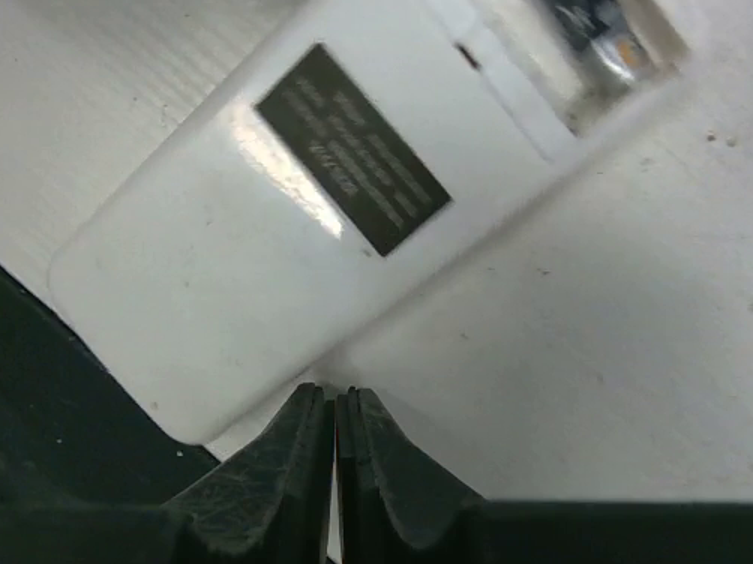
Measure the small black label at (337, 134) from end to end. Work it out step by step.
Actual span ≈ 3.6 cm
Opposite edges: (286, 74), (417, 228)
Span in pixels = √((417 − 286)² + (228 − 74)²) = 202 px
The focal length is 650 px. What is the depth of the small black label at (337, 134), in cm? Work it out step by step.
Depth = focal length × actual span / span in pixels = 650 × 3.6 / 202 = 11.6 cm
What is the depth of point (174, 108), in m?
0.142
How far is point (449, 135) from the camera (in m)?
0.114
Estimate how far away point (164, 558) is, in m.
0.037
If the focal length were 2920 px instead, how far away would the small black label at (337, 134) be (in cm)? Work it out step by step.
Depth = focal length × actual span / span in pixels = 2920 × 3.6 / 202 = 52.0 cm
